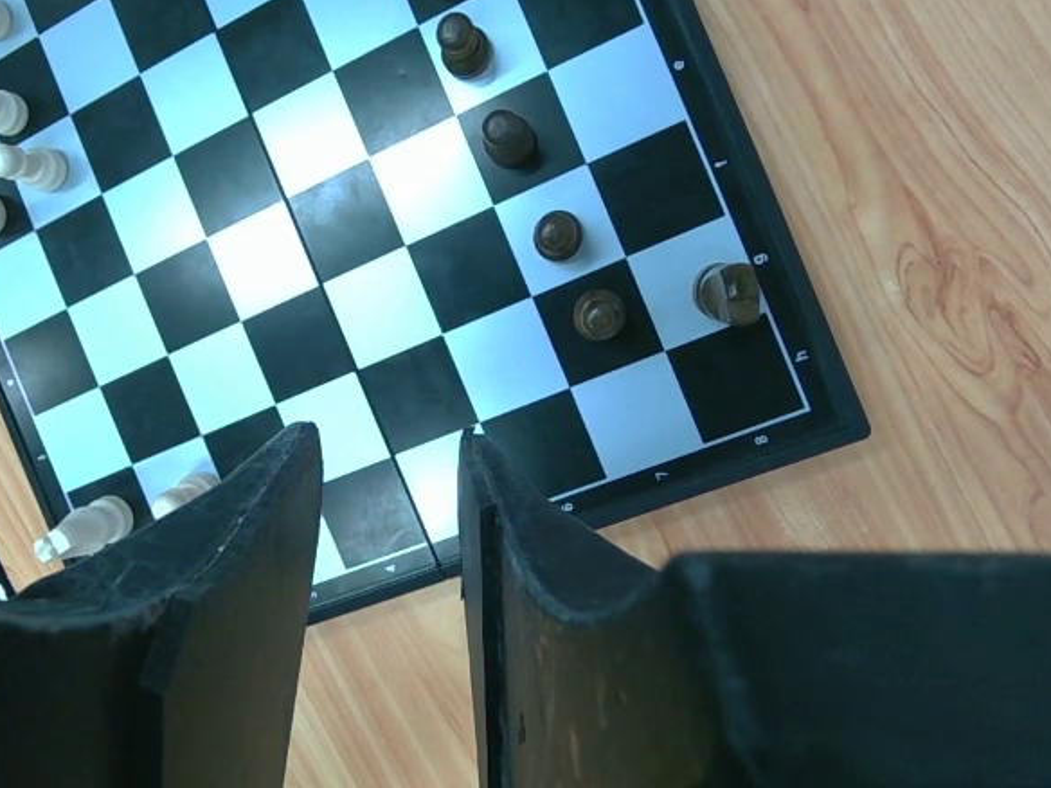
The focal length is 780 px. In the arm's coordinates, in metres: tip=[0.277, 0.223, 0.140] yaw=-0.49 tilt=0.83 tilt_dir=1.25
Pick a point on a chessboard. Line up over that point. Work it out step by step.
Chessboard: pixel (274, 270)
Where the gripper would land: (465, 385)
Offset right in the image ≈ -0.066 m
Offset up in the image ≈ 0.039 m
Image right, in the arm's axes = (cos(yaw), sin(yaw)) = (cos(-0.49), sin(-0.49)) = (0.882, -0.471)
Image up, in the arm's axes = (-sin(yaw), cos(yaw)) = (0.471, 0.882)
Move = offset right × image right + offset up × image up = -0.066 × (0.882, -0.471) + 0.039 × (0.471, 0.882) = (-0.040, 0.065) m
New position = tip + move = (0.277, 0.223) + (-0.040, 0.065) = (0.237, 0.288) m
Length of the move = √((-0.040)² + 0.065²) = 0.076 m
Lined up already (within 0.02 m)? 0.076 ≥ 0.02, so no
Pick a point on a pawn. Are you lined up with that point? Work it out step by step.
Pawn: pixel (29, 166)
Where the gripper would land: (465, 385)
Offset right in the image ≈ -0.152 m
Offset up in the image ≈ 0.077 m
Image right, in the arm's axes = (cos(yaw), sin(yaw)) = (cos(-0.49), sin(-0.49)) = (0.882, -0.471)
Image up, in the arm's axes = (-sin(yaw), cos(yaw)) = (0.471, 0.882)
Move = offset right × image right + offset up × image up = -0.152 × (0.882, -0.471) + 0.077 × (0.471, 0.882) = (-0.098, 0.140) m
New position = tip + move = (0.277, 0.223) + (-0.098, 0.140) = (0.179, 0.363) m
Length of the move = √((-0.098)² + 0.140²) = 0.171 m
Lined up (within 0.02 m)? 0.171 ≥ 0.02, so no
